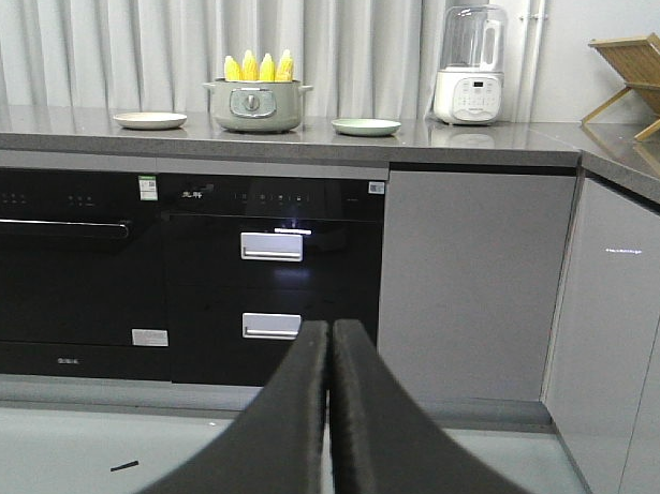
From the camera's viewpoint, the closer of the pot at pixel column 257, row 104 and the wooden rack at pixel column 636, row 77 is the pot.
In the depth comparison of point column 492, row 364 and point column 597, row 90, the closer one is point column 492, row 364.
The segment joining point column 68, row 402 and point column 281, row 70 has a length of 3.9 feet.
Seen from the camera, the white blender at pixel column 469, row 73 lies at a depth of 5.3 feet.
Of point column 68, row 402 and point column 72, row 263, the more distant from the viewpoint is point column 68, row 402.
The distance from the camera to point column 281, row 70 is 4.8 feet.
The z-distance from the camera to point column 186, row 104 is 6.2 feet.
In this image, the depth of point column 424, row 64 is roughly 5.9 feet.
